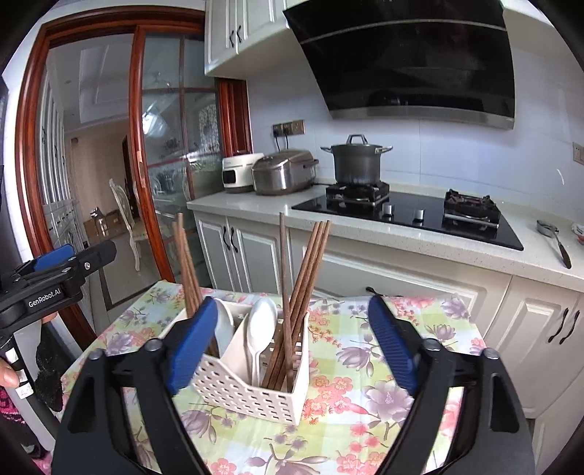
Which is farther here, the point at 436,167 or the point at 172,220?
the point at 172,220

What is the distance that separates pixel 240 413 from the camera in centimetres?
24.3

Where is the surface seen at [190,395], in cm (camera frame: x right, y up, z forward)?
(-16.0, -24.0, 26.3)

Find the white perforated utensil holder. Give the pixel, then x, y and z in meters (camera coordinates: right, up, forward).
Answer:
(251, 390), at (-0.044, -0.155, 0.196)

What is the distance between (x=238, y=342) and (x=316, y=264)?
4.70 inches

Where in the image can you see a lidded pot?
[356,160]

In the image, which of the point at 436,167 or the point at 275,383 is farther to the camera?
the point at 436,167

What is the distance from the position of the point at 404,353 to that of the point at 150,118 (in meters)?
1.59

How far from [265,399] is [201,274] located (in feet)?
5.24

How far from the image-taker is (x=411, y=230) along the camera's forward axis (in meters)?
0.55

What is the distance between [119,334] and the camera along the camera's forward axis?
0.37m

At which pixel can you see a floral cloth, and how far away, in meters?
(365, 408), 0.235 meters

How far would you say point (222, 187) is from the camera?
1642 mm

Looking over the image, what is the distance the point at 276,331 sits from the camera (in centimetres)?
24.2

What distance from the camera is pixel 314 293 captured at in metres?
0.86

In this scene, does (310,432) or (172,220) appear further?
(172,220)

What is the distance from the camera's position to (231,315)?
25.9cm

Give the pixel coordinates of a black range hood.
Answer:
(408, 58)

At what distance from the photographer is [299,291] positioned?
0.23 metres

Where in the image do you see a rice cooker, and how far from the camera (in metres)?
[283, 171], 1.046 metres

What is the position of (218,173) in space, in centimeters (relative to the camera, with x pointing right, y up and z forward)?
(-56.9, 51.4, 159.5)

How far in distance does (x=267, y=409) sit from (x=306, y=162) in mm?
1092
